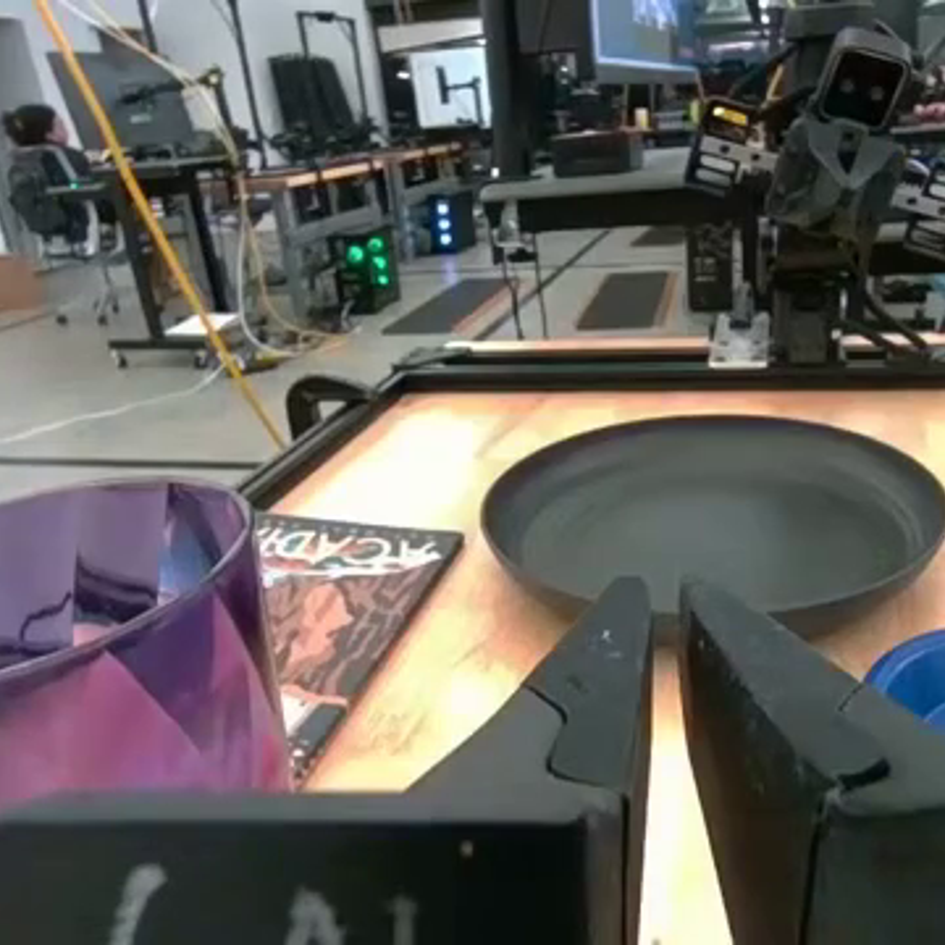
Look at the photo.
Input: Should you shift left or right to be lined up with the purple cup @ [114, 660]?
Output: left
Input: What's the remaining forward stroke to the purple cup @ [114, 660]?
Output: about 4.0 centimetres
